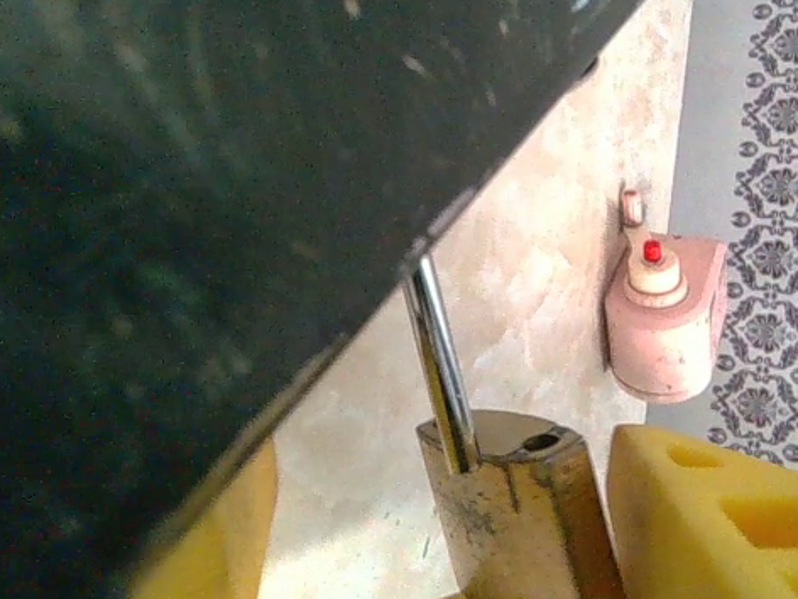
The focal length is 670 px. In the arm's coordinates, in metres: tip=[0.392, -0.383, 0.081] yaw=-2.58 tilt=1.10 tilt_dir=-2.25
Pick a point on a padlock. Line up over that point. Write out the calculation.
Padlock: at (514, 518)
Where the gripper would land: (442, 453)
Gap right in the picture ~ -0.002 m
Gap up in the picture ~ -0.005 m
Picture right, in the arm's axes = (cos(yaw), sin(yaw)) = (cos(-2.58), sin(-2.58)) = (-0.846, -0.533)
Picture up, in the arm's axes = (-sin(yaw), cos(yaw)) = (0.533, -0.846)
Move = gap right * picture right + gap up * picture up = -0.002 * (-0.846, -0.533) + (-0.005) * (0.533, -0.846) = (-0.001, 0.005) m
Goal = tip + move = (0.392, -0.383) + (-0.001, 0.005) = (0.391, -0.378) m
Length of the move = sqrt((-0.001)**2 + 0.005**2) = 0.005 m
Lined up before the move (within 0.02 m)? 0.005 < 0.02, so yes
